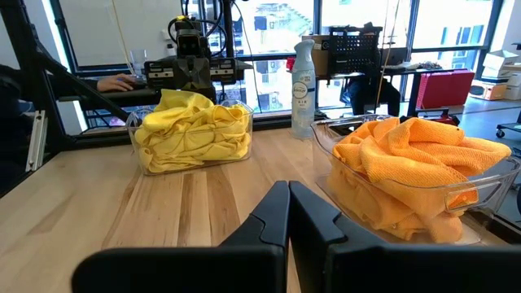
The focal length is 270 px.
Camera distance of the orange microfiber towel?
32.0 centimetres
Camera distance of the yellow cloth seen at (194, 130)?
50.1 centimetres
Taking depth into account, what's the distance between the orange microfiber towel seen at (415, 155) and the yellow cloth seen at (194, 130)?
36.8 centimetres
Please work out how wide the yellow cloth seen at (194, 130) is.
14.9 centimetres
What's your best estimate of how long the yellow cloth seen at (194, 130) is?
21.6 centimetres
